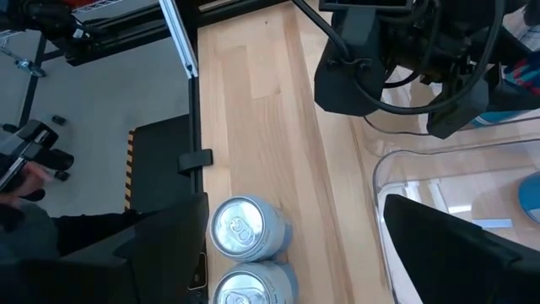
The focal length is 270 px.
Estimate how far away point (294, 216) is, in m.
0.365
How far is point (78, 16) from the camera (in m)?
0.558
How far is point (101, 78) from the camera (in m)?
1.803
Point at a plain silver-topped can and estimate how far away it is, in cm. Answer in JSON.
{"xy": [251, 228], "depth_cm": 25.2}
